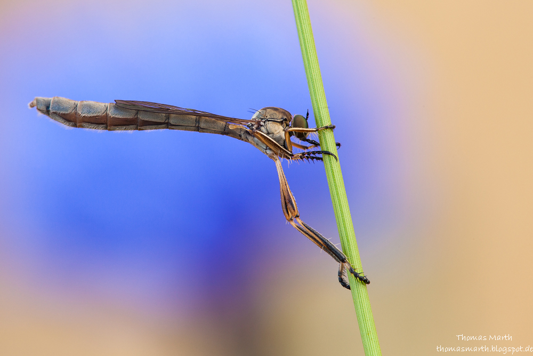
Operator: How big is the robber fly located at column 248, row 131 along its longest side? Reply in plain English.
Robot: It measures roughly 1.8 cm.
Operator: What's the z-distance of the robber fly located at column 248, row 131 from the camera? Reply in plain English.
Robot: It's about 2.0 cm away.
